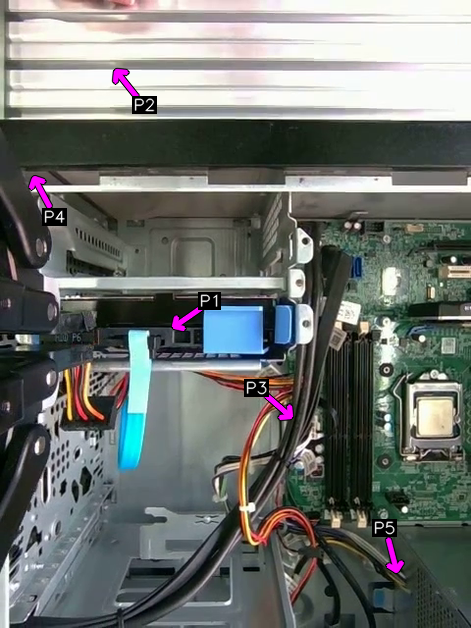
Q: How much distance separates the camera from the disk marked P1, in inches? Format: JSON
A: {"estimate_in": 6.9}
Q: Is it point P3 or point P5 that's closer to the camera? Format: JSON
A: {"estimate": "point P3"}
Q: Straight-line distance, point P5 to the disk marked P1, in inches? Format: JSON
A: {"estimate_in": 11.2}
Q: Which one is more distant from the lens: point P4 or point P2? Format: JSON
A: {"estimate": "point P2"}
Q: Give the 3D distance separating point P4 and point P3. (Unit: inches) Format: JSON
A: {"estimate_in": 7.7}
